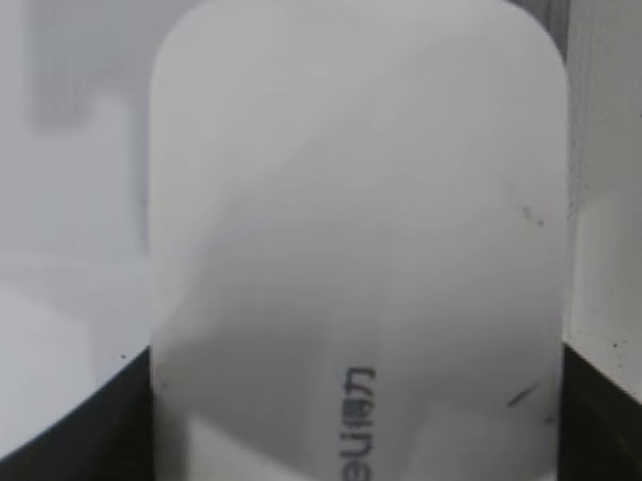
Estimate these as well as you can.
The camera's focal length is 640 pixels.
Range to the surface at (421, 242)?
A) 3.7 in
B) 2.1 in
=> A
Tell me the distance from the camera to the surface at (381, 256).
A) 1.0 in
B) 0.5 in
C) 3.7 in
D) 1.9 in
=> C
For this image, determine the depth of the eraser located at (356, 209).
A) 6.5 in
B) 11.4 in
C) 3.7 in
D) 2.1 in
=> C
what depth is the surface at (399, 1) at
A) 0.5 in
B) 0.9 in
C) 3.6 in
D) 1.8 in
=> C
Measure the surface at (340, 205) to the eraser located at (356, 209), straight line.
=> 0.1 in
